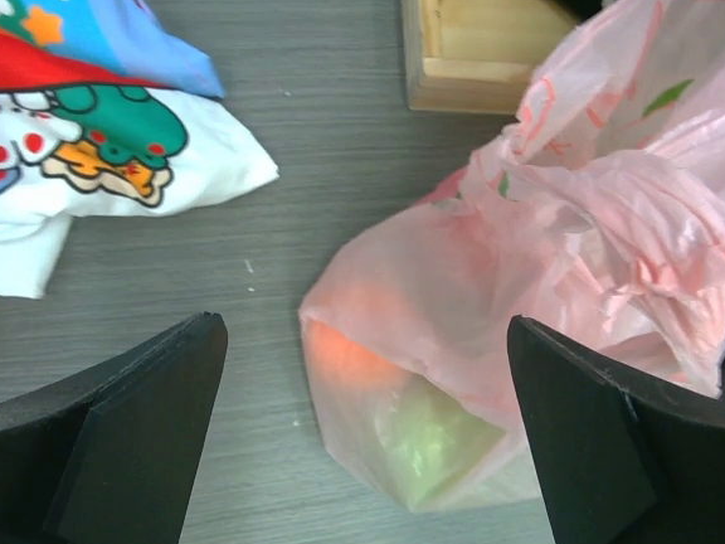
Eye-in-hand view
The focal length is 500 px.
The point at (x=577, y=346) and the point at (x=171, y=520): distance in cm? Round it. 10 centimetres
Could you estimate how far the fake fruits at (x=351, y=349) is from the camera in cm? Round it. 30 centimetres
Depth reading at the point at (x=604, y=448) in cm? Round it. 9 centimetres
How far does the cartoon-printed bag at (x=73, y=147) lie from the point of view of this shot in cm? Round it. 31 centimetres
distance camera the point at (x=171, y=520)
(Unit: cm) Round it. 11 centimetres
